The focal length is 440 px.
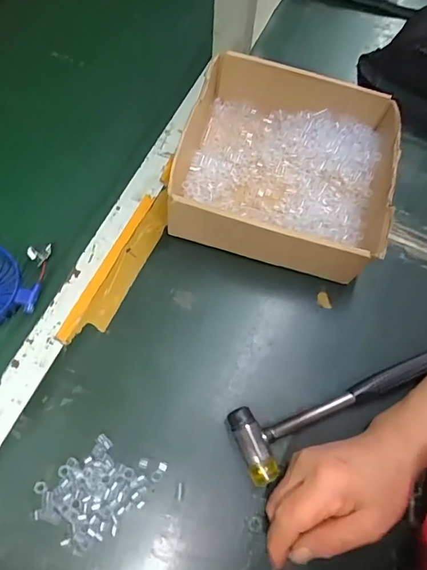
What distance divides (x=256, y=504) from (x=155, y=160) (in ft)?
1.213

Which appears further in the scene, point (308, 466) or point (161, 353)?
point (161, 353)

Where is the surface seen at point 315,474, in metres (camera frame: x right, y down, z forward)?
(0.074, 0.136, 0.316)

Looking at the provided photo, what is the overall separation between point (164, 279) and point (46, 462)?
7.62 inches

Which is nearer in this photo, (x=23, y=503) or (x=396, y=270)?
(x=23, y=503)

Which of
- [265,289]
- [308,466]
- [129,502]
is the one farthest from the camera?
[265,289]

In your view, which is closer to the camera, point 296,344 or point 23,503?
point 23,503

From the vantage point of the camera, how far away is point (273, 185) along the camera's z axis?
48.8 cm

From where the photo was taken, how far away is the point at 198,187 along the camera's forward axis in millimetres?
466

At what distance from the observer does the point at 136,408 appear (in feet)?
1.290

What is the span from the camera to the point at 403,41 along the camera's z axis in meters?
0.548

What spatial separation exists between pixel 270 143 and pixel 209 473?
1.169ft

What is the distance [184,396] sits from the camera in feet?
1.323

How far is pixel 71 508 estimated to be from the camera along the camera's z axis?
13.90 inches

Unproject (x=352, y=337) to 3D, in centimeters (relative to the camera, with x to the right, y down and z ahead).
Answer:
(13.8, 5.2, 43.7)

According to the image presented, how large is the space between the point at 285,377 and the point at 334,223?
0.169 metres

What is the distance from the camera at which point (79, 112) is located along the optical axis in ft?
2.469

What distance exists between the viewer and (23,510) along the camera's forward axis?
0.351m

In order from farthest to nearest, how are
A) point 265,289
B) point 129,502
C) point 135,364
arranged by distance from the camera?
point 265,289
point 135,364
point 129,502

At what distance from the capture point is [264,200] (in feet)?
1.570

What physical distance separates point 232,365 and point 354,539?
0.554 feet

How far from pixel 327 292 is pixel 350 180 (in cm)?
13.4

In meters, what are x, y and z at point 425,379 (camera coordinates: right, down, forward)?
(0.191, 0.085, 0.398)
